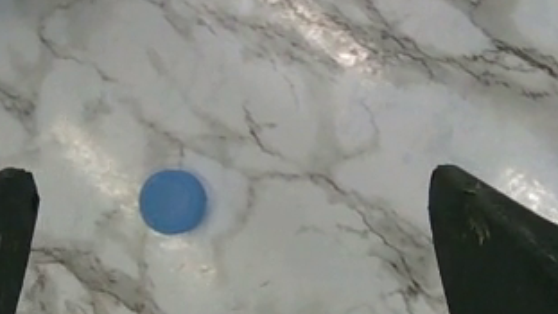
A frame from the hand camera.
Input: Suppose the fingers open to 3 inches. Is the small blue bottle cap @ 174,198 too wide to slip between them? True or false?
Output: false
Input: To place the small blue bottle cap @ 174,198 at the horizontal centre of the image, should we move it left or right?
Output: right
